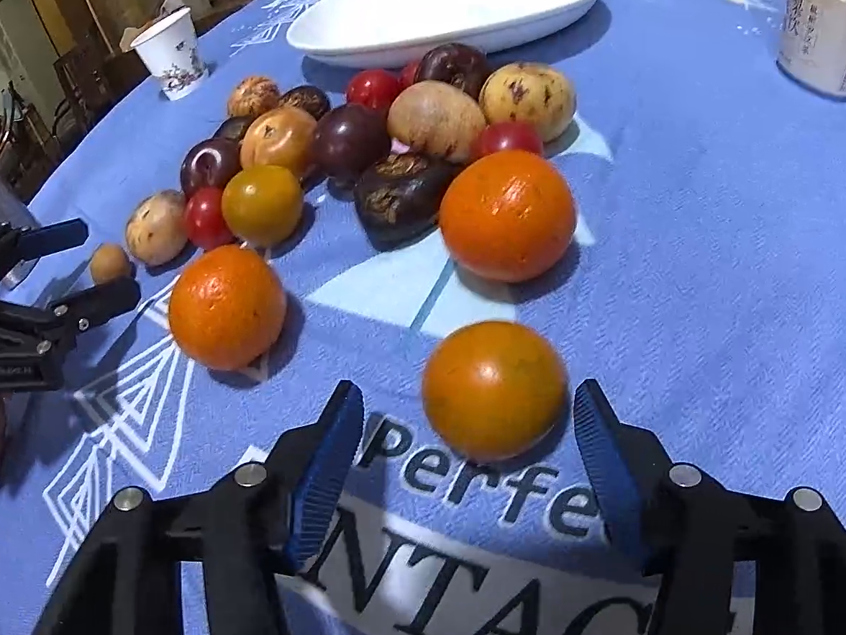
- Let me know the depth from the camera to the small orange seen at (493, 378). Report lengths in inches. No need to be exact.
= 4
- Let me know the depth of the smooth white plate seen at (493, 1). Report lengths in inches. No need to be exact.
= 13
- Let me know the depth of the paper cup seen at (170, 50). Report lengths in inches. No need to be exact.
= 13
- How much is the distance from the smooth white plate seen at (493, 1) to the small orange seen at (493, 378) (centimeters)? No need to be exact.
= 35
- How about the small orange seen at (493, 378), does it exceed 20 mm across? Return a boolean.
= True
